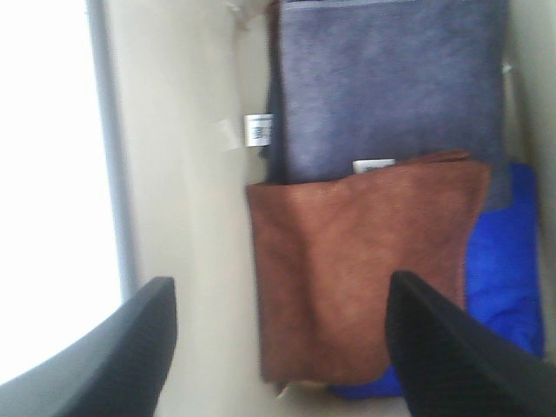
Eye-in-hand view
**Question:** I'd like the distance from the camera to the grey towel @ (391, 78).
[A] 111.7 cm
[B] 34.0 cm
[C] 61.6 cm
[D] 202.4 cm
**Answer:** B

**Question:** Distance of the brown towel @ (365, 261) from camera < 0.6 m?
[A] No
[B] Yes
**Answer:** B

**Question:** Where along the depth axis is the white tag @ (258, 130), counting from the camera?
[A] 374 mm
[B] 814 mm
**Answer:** A

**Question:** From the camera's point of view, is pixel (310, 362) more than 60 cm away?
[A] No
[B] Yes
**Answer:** A

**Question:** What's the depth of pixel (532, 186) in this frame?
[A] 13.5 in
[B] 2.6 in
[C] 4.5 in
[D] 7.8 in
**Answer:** A

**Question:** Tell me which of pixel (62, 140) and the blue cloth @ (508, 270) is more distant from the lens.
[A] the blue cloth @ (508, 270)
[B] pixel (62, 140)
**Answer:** B

